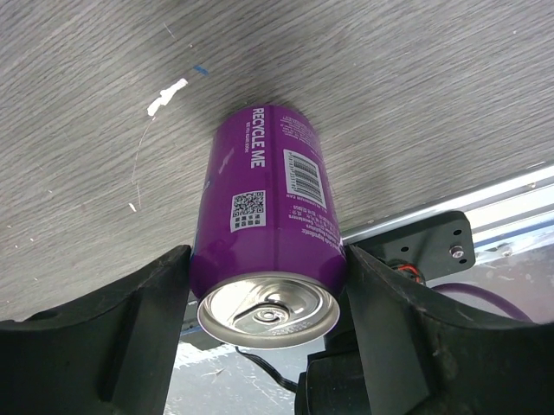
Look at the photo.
Estimate depth: point (23, 64). Its depth is about 17.2 centimetres.
Say the depth of the can at (268, 199). It's about 12.9 centimetres away.
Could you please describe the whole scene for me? Two black gripper fingers reach in from the bottom of the view, on either side of an item above a grey surface with fine streaks. There are white and blue marks on the surface, and a metallic edge with a black bracket and some cables can be seen towards the lower right.
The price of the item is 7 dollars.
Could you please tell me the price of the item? The price of the item is 7 dollars.
Is point (366, 278) nearer than 6 centimetres to the camera or not? No
Which is the closer of the two, point (186, 65) or point (370, 219)? Closer: point (186, 65)
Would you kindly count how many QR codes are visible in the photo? There is one QR code visible.
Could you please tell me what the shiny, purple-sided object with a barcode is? It is a drink can.
